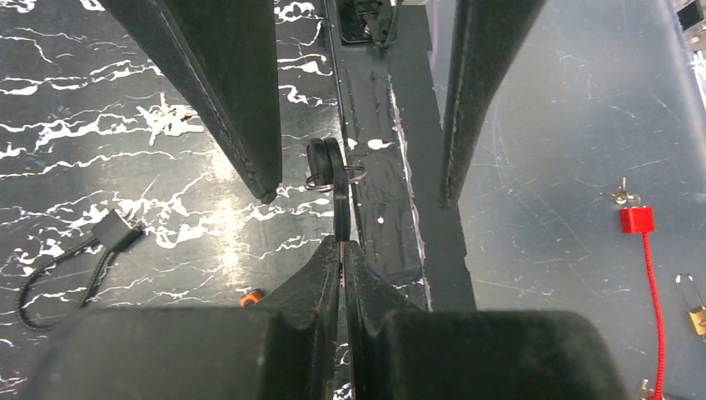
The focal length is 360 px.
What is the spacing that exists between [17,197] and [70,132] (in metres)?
0.085

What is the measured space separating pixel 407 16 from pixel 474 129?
438 mm

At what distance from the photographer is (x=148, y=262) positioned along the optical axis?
37.6 cm

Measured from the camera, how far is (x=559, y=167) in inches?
17.81

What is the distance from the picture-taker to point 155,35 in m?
0.079

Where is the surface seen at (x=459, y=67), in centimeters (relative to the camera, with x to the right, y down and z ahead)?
(2.4, -2.8, 7.5)

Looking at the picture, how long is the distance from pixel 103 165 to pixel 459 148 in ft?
1.361

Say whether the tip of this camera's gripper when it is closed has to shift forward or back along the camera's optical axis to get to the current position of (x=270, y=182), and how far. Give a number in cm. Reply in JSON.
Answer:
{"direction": "back", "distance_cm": 3.0}

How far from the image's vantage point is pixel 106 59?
0.403 meters

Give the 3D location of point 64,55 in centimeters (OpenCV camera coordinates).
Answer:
(-31.6, -16.6, 39.9)

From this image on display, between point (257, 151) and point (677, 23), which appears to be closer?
point (257, 151)

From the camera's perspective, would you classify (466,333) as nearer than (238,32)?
Yes

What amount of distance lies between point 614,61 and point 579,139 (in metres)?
0.133

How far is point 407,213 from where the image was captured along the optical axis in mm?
419

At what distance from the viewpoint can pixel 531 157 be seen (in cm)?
45.0

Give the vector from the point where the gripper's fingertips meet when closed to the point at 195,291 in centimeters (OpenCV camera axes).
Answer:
(-15.7, 7.5, 22.8)

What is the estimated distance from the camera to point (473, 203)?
0.430 meters

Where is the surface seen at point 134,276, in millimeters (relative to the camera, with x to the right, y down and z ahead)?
(-221, 76, 372)

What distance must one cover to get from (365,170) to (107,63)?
1.040 feet

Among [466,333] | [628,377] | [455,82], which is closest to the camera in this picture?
[466,333]

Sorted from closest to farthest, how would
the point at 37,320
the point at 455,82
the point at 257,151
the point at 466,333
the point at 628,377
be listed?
the point at 466,333
the point at 455,82
the point at 257,151
the point at 37,320
the point at 628,377

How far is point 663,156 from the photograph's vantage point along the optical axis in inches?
18.68

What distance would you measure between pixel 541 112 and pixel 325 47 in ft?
0.944

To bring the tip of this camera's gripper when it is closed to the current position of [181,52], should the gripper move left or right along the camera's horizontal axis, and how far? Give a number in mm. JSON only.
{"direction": "left", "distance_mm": 35}

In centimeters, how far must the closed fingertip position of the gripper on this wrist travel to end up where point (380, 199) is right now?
27.2

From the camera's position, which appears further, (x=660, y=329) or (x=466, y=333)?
(x=660, y=329)

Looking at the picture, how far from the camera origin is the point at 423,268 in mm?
410
